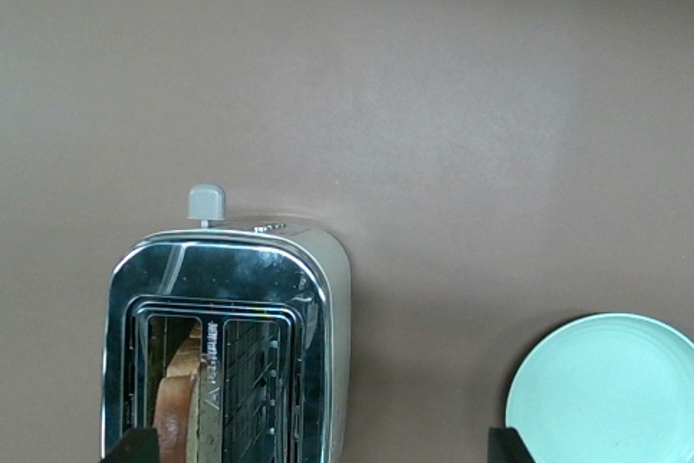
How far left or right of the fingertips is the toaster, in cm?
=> 5.5 cm to the left
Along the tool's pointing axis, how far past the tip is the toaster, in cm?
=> 19.4 cm
